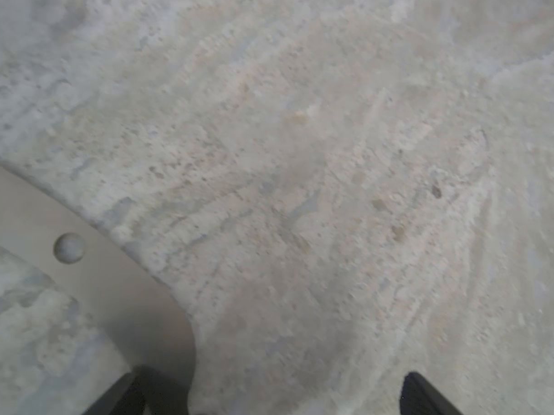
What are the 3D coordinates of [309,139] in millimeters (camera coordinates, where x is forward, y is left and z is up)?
(124, -13, 25)

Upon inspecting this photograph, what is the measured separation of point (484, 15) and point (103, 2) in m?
0.173

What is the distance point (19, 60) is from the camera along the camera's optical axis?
10.3 cm

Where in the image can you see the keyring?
(107, 265)

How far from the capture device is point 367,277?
12.1 cm

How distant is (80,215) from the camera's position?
100 millimetres

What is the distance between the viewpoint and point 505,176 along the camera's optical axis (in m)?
0.145

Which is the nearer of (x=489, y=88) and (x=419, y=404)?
(x=419, y=404)

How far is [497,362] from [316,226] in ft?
0.316

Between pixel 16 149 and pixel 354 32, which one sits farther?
pixel 354 32

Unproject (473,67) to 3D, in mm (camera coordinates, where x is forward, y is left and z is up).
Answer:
(149, -94, 63)

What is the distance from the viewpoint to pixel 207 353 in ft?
0.340

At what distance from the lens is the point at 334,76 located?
13.0cm

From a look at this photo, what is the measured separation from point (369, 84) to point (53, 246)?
0.133 meters

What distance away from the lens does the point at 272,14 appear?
5.02 inches

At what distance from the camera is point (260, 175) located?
11.7cm

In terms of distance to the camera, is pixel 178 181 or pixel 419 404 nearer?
pixel 419 404
